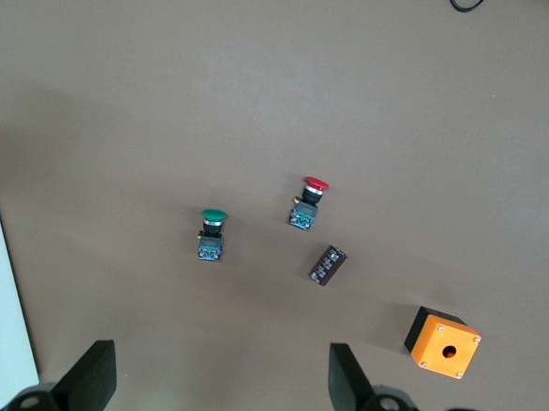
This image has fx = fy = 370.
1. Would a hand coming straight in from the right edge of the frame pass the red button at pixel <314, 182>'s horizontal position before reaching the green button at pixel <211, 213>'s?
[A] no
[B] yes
B
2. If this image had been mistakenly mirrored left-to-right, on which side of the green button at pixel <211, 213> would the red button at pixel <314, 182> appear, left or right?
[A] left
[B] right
A
